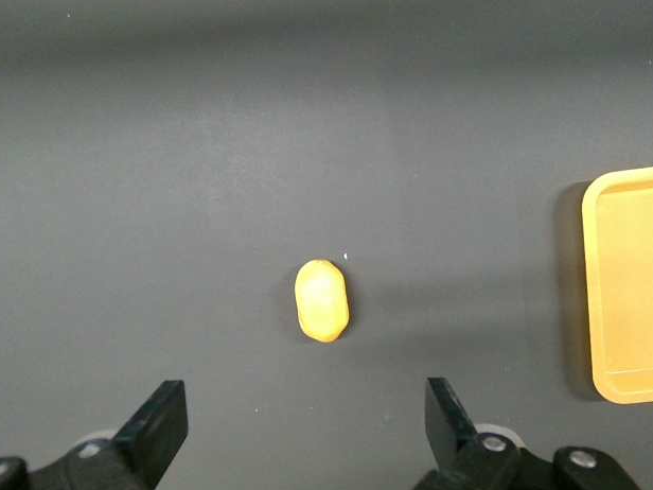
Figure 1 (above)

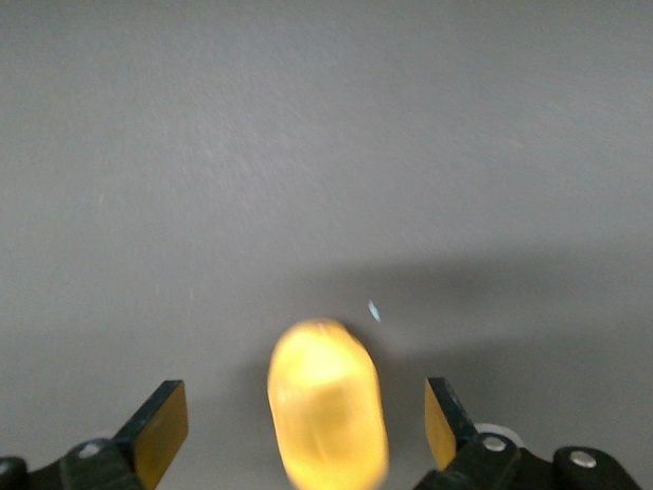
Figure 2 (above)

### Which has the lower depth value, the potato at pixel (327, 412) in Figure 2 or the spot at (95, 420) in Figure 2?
the potato at pixel (327, 412) in Figure 2

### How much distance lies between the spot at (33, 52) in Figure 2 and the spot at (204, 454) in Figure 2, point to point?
~25.1 centimetres

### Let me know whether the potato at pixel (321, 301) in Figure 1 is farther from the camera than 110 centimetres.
no

